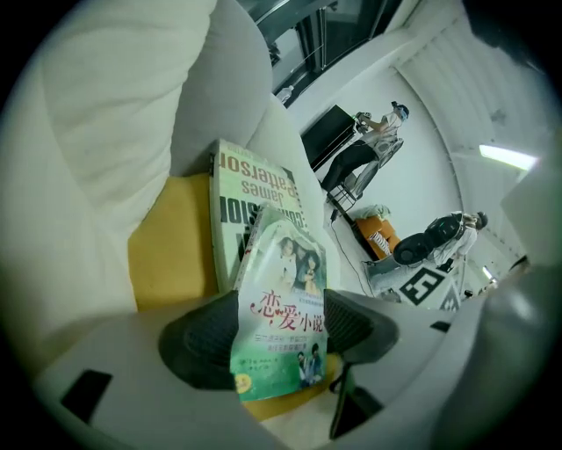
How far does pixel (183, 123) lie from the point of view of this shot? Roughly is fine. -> ~11 centimetres
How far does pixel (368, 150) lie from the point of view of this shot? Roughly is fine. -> ~107 centimetres
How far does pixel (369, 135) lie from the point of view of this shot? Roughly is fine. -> ~103 centimetres
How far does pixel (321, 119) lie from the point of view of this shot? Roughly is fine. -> ~133 centimetres
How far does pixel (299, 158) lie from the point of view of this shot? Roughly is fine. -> ~31 centimetres
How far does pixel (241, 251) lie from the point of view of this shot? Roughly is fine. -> ~13 centimetres
